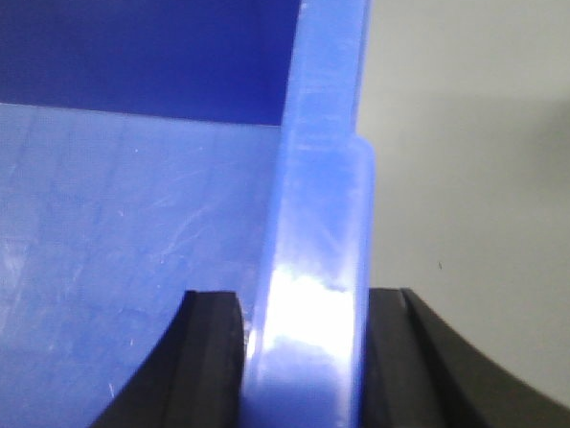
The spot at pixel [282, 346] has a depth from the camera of 0.093 m.
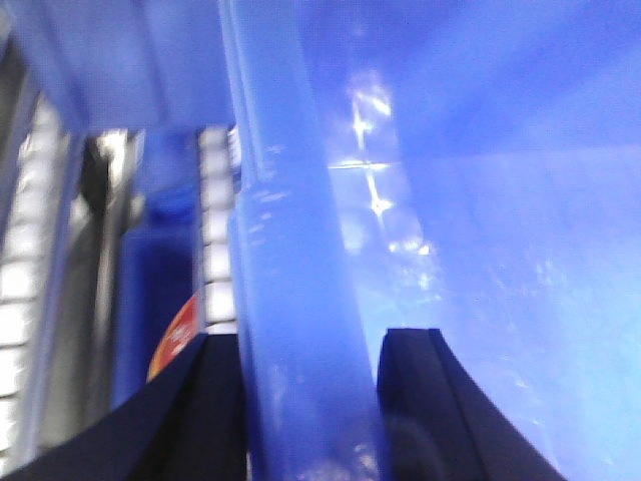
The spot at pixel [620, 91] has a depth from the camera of 0.271 m.
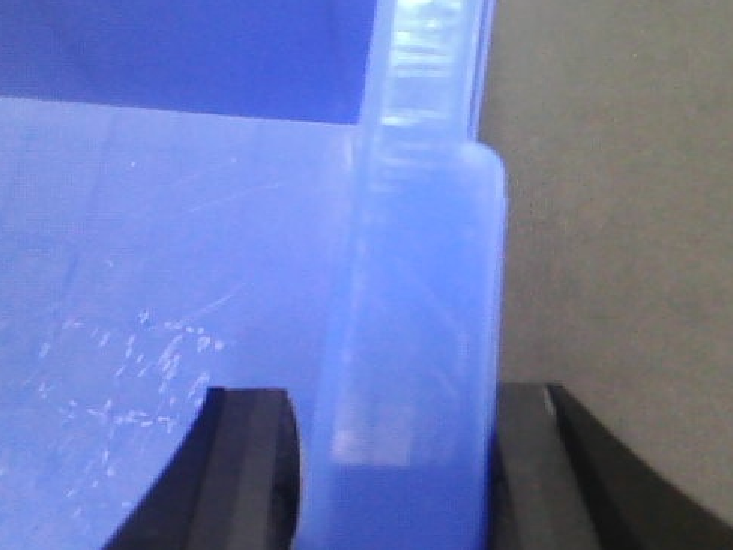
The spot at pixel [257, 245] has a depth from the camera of 0.289 m.
